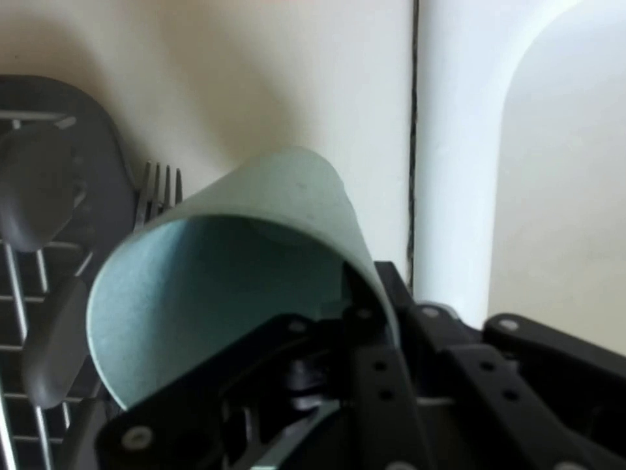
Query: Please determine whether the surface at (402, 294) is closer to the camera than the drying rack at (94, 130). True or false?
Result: True
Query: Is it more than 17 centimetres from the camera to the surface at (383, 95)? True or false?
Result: True
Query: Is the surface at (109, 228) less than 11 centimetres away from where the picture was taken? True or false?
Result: False
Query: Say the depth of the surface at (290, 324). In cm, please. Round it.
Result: 12 centimetres
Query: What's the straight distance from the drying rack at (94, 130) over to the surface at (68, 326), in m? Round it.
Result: 0.10 metres
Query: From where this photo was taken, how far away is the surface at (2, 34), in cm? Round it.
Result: 23 centimetres
